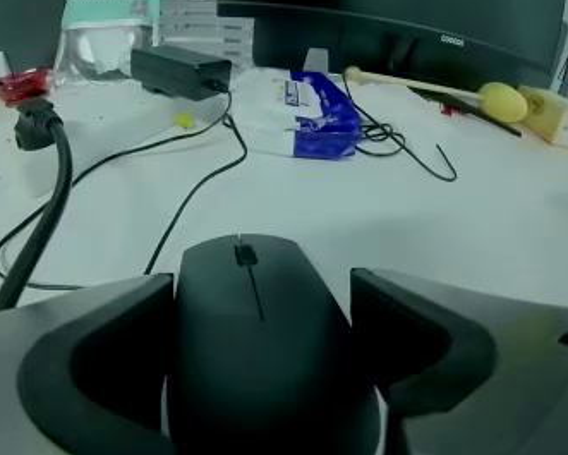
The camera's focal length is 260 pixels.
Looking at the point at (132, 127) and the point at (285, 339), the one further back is the point at (132, 127).
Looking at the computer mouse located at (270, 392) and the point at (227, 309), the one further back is the point at (227, 309).
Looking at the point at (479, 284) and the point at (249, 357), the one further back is the point at (479, 284).
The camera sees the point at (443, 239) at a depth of 160 millimeters.
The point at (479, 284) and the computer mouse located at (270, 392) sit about 132 millimeters from each other.
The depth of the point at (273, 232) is 149 millimeters.
